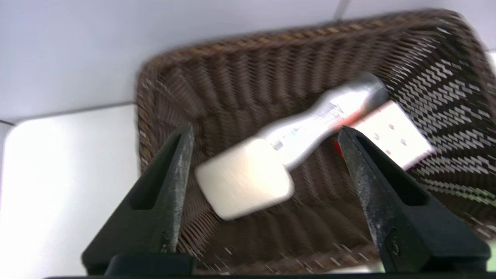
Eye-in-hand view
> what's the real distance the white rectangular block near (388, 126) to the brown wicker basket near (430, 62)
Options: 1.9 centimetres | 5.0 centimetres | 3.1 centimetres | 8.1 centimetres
8.1 centimetres
